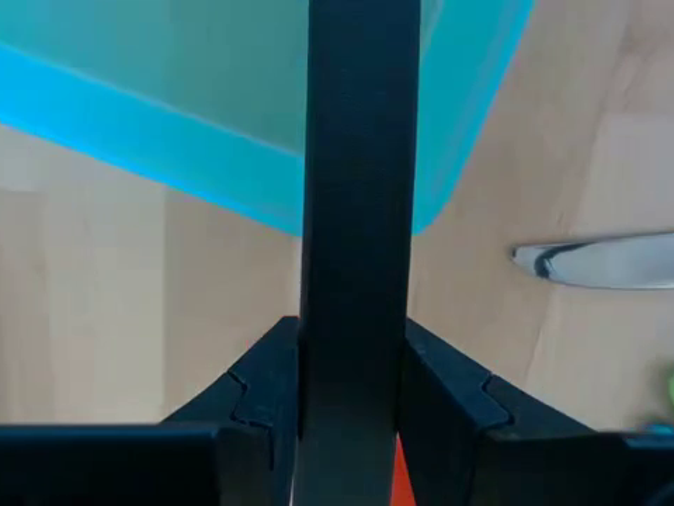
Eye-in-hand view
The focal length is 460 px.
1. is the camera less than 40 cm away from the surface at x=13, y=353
Yep
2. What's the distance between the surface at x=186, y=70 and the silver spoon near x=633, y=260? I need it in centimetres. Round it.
16 cm
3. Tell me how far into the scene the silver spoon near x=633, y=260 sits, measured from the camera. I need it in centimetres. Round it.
16 cm
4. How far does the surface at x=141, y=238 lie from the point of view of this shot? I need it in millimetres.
161 mm
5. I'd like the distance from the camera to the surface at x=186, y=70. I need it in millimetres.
145 mm
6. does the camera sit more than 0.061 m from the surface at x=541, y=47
Yep
